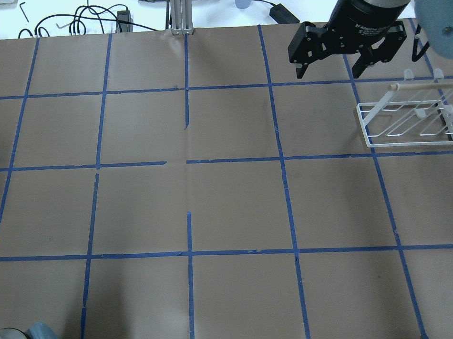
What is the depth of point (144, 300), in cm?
74.6
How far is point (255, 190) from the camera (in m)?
0.84
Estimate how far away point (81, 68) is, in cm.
104.0
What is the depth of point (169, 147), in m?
0.90
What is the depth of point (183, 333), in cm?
71.5
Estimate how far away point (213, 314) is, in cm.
72.6
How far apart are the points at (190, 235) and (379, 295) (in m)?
0.43
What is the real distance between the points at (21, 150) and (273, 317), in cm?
77.4
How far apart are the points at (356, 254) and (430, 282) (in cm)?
15.8
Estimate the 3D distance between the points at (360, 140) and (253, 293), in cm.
48.9
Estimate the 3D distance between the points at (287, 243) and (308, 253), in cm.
5.1
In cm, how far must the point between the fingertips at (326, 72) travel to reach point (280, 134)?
35.6
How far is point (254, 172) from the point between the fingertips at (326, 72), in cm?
35.6
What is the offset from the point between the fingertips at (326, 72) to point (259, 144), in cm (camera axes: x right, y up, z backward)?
-3.1, -9.8, -34.2
